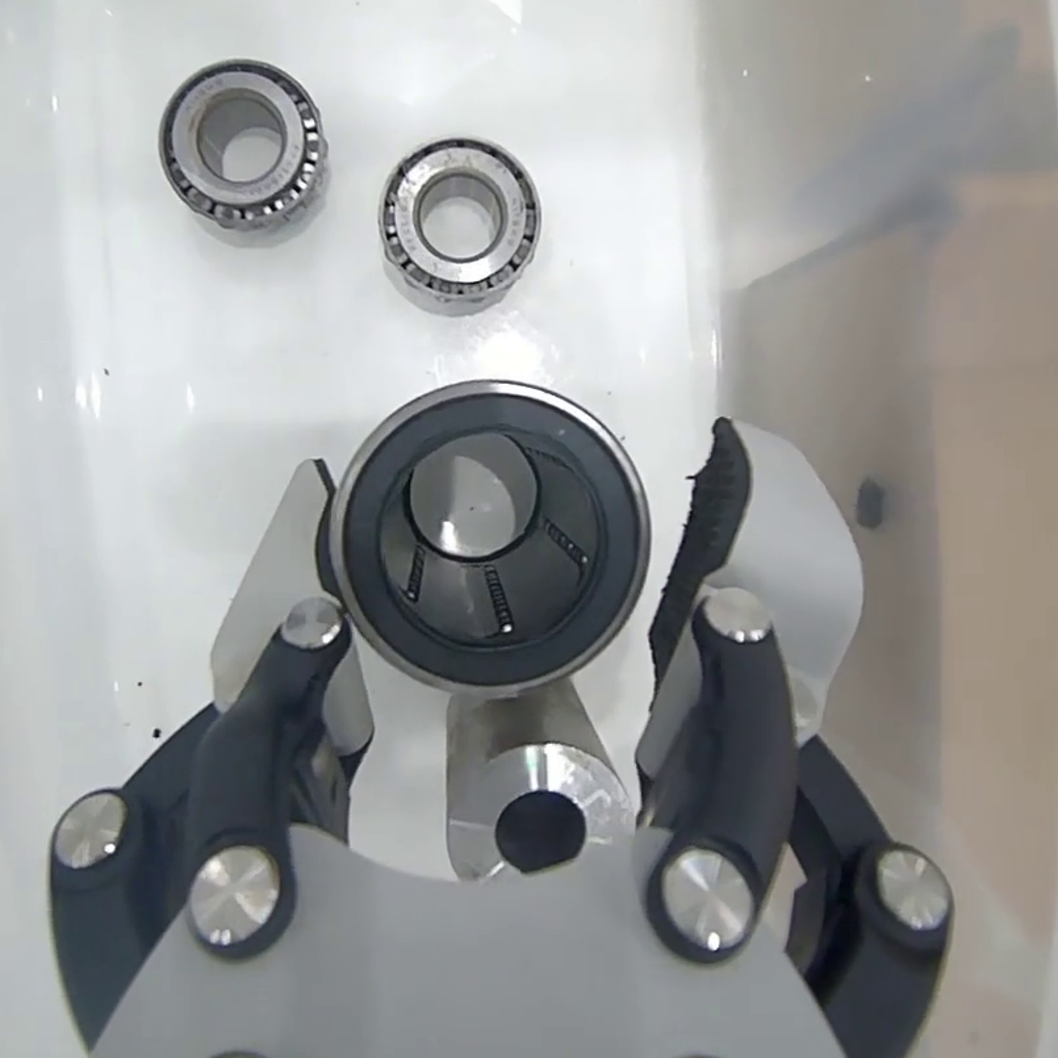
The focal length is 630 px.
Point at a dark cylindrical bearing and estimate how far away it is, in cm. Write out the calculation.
Position in the image: (249, 101)
Edges: (243, 61), (243, 230)
Size in pixels = 230 - 61 = 169 px
Physical size: about 3.9 cm
Distance = focal length * physical size / size in pixels = 630 * 3.9 / 169 = 14.5 cm
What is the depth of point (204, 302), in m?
0.16
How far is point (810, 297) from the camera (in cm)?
13.5
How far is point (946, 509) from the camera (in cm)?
10.2
